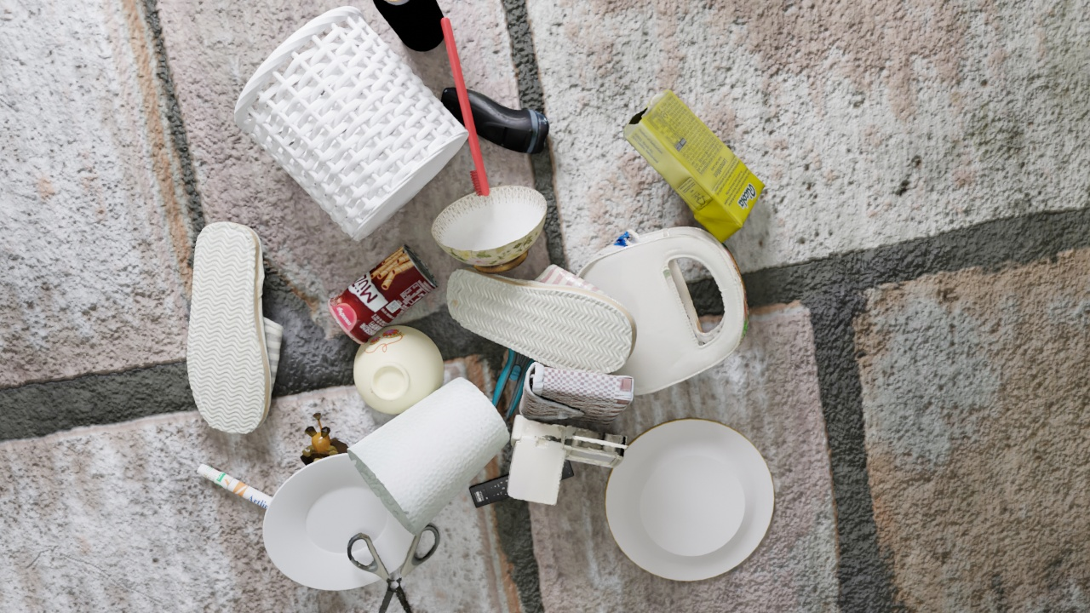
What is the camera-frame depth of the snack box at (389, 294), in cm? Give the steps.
Edge pixels: (340, 326), (422, 263)
Real size across the view ≈ 13.0 cm
Size in pixels = √((422 - 340)² + (326 - 263)²) = 103 px
Focal length ≈ 780 px
Depth = focal length · real size / size in pixels = 780 · 13.0 / 103 = 98.4 cm
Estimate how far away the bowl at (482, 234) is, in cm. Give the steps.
Edge pixels: (431, 226), (543, 226)
Real size across the view ≈ 13.7 cm
Size in pixels = 543 - 431 = 112 px
Depth = focal length · real size / size in pixels = 780 · 13.7 / 112 = 95.4 cm
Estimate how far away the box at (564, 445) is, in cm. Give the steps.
Edge pixels: (511, 459), (622, 459)
Real size across the view ≈ 13.4 cm
Size in pixels = 622 - 511 = 111 px
Depth = focal length · real size / size in pixels = 780 · 13.4 / 111 = 94.2 cm
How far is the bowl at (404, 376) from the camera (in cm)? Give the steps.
Edge pixels: (358, 394), (435, 343)
Real size across the view ≈ 11.7 cm
Size in pixels = √((435 - 358)² + (394 - 343)²) = 92 px
Depth = focal length · real size / size in pixels = 780 · 11.7 / 92 = 99.2 cm
